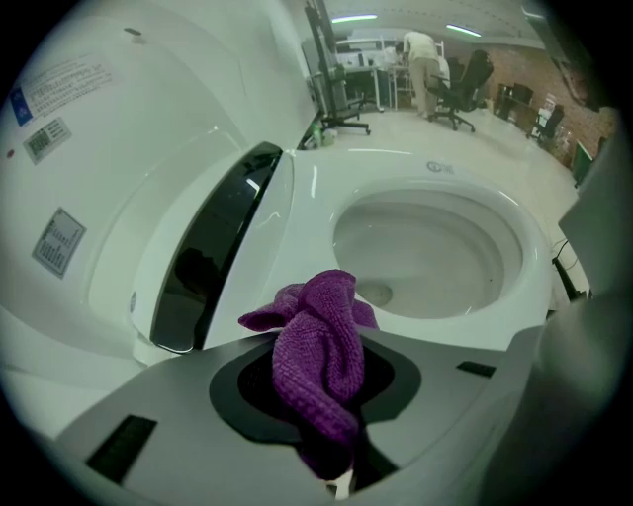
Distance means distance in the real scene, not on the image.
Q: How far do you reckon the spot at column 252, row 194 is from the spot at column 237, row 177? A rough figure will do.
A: 32 millimetres
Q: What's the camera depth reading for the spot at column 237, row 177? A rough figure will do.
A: 159 millimetres
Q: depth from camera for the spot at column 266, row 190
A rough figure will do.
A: 172 millimetres
